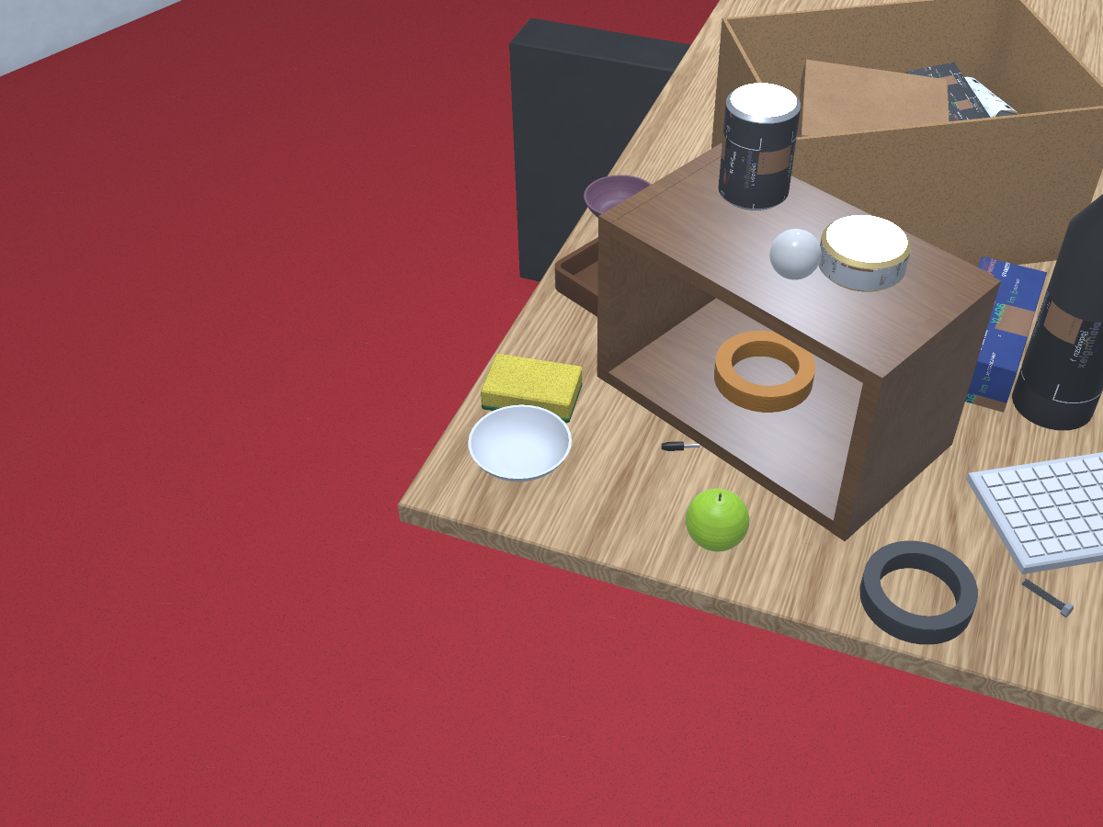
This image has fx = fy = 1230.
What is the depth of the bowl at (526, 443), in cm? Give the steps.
Real size ≈ 11.1 cm
Edge pixels: (468, 443), (571, 443)
Size in pixels = 571 - 468 = 103 px
Distance = focal length × real size / size in pixels = 1230 × 11.1 / 103 = 132.6 cm
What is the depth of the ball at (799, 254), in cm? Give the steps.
Real size ≈ 4.7 cm
Edge pixels: (769, 254), (820, 254)
Size in pixels = 820 - 769 = 51 px
Distance = focal length × real size / size in pixels = 1230 × 4.7 / 51 = 113.4 cm
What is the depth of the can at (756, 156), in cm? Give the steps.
Real size ≈ 12.6 cm
Edge pixels: (751, 210), (765, 84)
Size in pixels = √((765 - 751)² + (210 - 84)²) = 127 px
Distance = focal length × real size / size in pixels = 1230 × 12.6 / 127 = 122.0 cm
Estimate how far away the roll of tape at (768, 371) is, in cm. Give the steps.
Real size ≈ 11.1 cm
Edge pixels: (714, 371), (814, 371)
Size in pixels = 814 - 714 = 100 px
Distance = focal length × real size / size in pixels = 1230 × 11.1 / 100 = 136.5 cm
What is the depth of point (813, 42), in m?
1.640
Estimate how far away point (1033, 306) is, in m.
1.416
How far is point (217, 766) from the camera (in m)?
2.086
